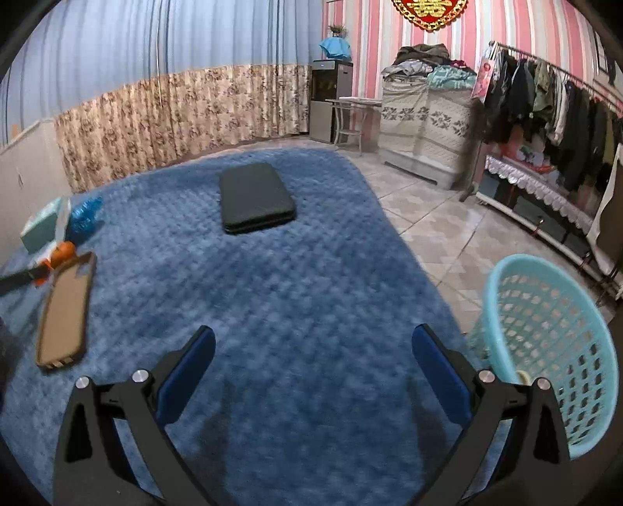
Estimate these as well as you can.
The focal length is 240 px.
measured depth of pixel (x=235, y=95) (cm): 202
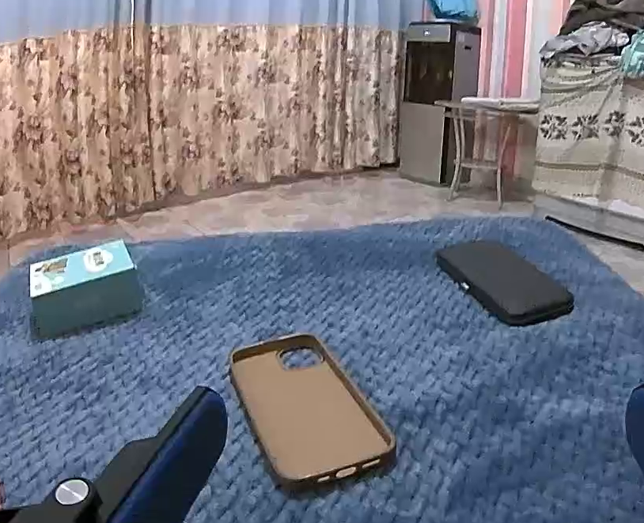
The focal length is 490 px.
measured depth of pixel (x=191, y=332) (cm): 41
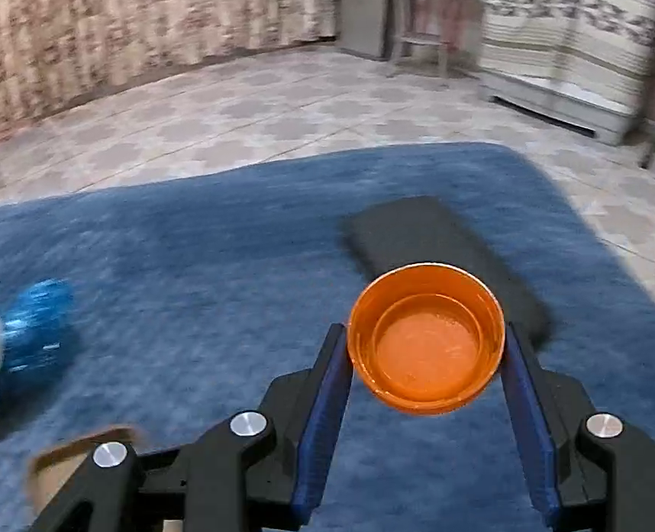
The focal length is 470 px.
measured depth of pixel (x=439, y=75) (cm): 233
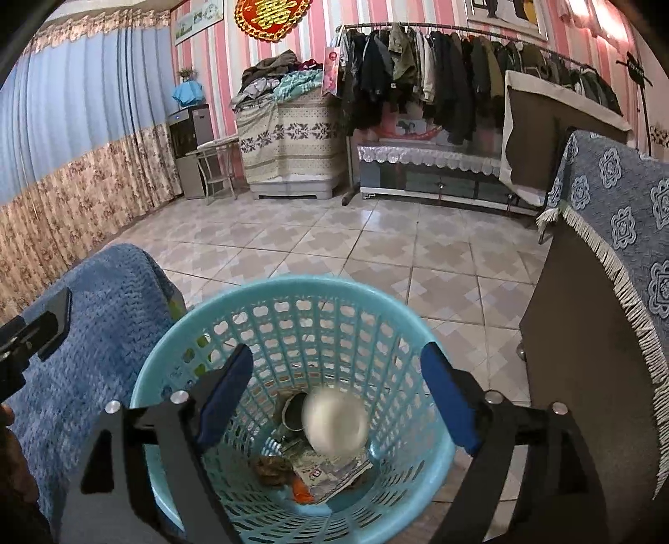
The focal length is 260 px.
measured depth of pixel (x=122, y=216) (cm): 192
